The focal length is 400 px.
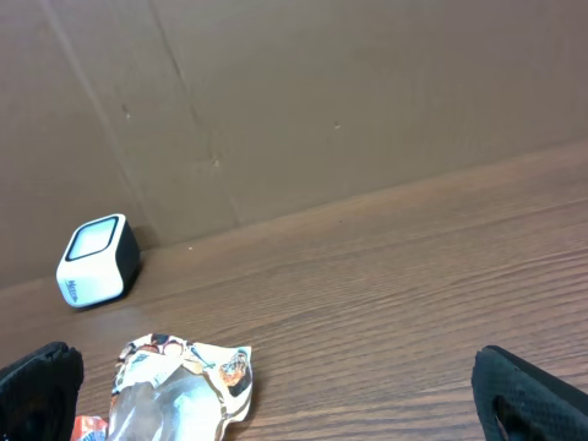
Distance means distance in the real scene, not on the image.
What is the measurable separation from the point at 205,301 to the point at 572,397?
17.81 inches

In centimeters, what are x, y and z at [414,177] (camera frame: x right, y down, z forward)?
(18.6, -6.7, 61.8)

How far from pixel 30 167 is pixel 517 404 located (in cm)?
74.2

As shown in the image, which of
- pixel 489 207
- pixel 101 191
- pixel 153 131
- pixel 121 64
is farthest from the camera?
pixel 101 191

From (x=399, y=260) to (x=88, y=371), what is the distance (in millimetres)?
365

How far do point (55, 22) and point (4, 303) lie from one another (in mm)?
473

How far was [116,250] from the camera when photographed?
0.551 metres

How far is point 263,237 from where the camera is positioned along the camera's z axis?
0.602 m

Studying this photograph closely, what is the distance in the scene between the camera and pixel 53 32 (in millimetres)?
541

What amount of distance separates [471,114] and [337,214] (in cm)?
23.9

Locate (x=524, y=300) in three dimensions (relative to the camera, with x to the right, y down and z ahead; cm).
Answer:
(19.7, 6.9, 34.3)

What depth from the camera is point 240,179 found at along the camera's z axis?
2.068ft

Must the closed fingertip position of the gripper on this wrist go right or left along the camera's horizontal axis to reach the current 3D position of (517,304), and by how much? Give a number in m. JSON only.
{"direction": "right", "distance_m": 0.193}

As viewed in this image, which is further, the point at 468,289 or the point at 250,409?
the point at 468,289

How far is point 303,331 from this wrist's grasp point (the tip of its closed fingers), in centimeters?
30.2

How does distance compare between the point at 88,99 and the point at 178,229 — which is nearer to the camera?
the point at 88,99

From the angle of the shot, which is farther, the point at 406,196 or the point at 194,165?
the point at 194,165

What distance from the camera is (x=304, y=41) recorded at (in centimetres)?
53.9

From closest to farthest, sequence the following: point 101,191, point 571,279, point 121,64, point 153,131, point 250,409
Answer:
point 250,409, point 571,279, point 121,64, point 153,131, point 101,191

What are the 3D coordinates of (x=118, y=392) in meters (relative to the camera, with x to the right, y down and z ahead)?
(-0.146, 0.143, 0.324)

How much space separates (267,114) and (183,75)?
132 mm

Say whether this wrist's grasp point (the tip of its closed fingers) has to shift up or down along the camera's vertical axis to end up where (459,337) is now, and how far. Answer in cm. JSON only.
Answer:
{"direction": "down", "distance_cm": 6.1}

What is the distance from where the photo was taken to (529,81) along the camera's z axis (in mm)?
553

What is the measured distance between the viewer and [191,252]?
0.630 meters

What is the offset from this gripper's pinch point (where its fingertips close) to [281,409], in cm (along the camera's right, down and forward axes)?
(-0.8, 11.6, 22.0)

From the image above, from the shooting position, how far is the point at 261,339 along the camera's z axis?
39.5 cm

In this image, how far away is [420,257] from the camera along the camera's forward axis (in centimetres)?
43.9
